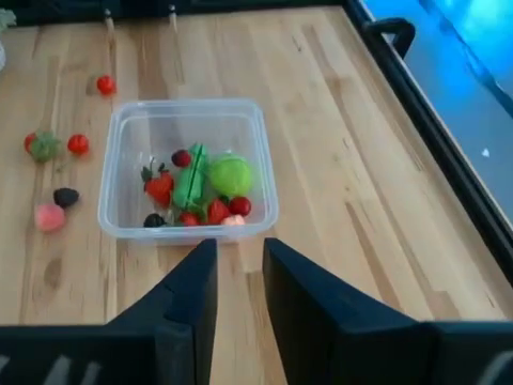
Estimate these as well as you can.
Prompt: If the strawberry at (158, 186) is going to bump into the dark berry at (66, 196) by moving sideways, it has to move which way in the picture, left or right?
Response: left

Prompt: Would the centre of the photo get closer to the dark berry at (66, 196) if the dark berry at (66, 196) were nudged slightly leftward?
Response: no

